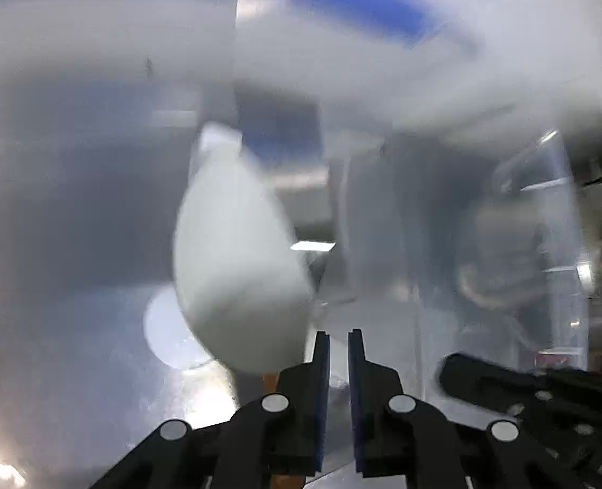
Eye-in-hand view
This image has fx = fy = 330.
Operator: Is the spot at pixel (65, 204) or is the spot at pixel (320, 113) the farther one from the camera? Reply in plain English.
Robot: Depth comparison of the spot at pixel (65, 204) and the spot at pixel (320, 113): the farther is the spot at pixel (320, 113).
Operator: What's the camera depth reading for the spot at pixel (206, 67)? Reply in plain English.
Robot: The z-distance from the camera to the spot at pixel (206, 67) is 18.3cm.
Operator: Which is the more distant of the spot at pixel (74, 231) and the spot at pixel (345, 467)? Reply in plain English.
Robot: Comparing the spot at pixel (74, 231) with the spot at pixel (345, 467), the object at greater depth is the spot at pixel (345, 467).
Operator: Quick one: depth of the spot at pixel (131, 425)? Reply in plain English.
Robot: Relative to the camera, the spot at pixel (131, 425) sits at a depth of 13.9cm.
